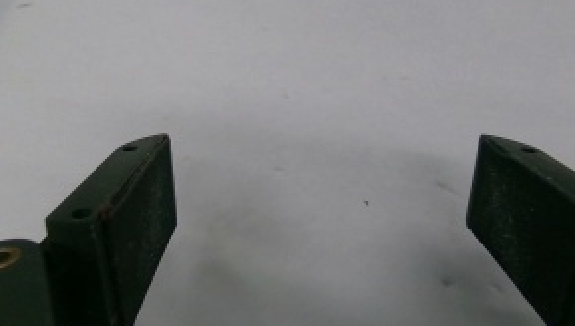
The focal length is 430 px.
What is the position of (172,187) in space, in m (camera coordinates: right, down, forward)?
(-0.026, 0.005, 0.096)

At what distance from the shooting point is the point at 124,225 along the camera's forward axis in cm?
7.1

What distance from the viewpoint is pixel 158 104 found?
13.9 centimetres

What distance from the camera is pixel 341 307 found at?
0.11m

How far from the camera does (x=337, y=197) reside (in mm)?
122

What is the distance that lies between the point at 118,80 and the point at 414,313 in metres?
0.12

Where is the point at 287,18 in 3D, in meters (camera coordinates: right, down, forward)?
(0.000, -0.053, 0.157)

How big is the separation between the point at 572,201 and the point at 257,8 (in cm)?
12.5

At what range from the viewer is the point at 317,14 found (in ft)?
0.52

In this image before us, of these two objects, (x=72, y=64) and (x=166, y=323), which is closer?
(x=166, y=323)

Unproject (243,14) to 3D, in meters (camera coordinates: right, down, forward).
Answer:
(-0.016, -0.055, 0.158)

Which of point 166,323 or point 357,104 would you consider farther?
point 357,104

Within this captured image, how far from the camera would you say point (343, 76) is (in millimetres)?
143

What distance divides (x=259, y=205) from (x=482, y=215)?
0.06 meters

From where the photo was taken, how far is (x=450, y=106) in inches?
5.37

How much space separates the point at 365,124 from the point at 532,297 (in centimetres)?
6.9

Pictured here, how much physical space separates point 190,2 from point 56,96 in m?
0.06

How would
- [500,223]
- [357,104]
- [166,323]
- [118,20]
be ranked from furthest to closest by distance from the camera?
[118,20], [357,104], [166,323], [500,223]

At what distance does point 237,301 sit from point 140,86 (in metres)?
0.08

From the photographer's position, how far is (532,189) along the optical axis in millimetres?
77

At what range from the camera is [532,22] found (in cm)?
15.4

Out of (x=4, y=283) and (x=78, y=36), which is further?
(x=78, y=36)

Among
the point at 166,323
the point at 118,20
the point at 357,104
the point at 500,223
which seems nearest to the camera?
the point at 500,223
